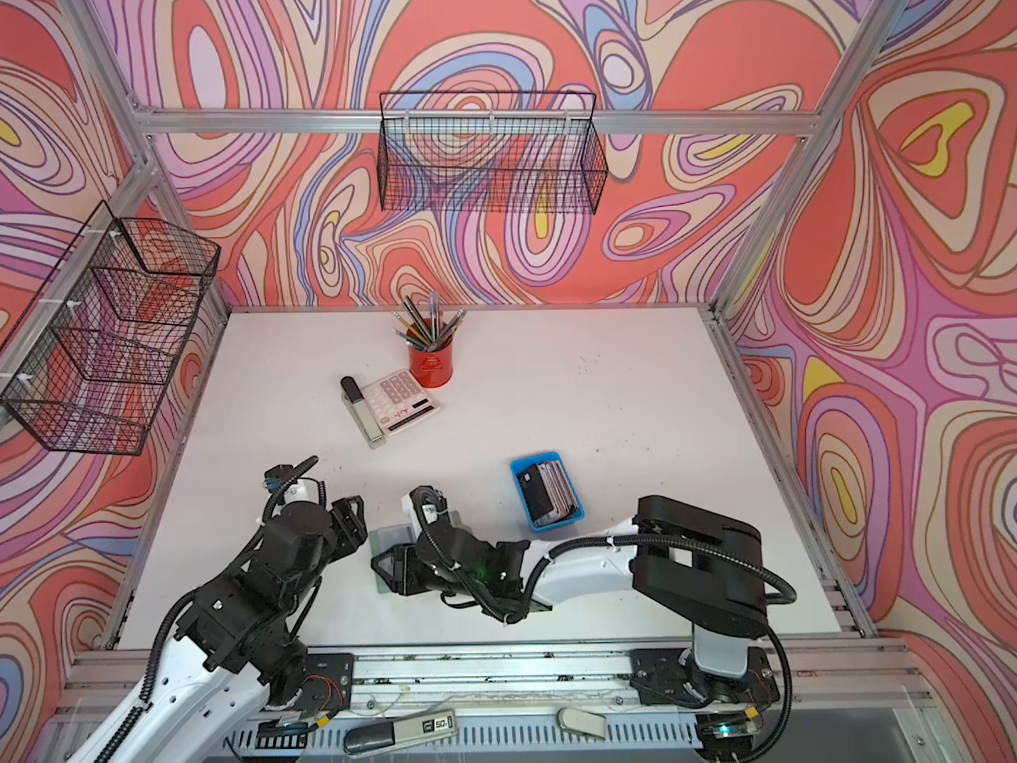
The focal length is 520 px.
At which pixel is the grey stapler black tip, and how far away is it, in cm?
(351, 394), 102.1 cm
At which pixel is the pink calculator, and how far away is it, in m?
(397, 402), 1.037 m
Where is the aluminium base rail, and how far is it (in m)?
(362, 678), 0.758 m
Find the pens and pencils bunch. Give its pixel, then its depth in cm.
(433, 336), 106.3 cm
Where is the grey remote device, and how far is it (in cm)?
(395, 733), 66.6 cm
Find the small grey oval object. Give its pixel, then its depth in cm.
(573, 719), 69.1 cm
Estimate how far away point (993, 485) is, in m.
0.641
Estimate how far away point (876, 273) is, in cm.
81.6
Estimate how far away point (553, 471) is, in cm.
92.6
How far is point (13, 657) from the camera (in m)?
0.660
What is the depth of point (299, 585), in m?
0.592
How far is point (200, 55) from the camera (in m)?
0.855
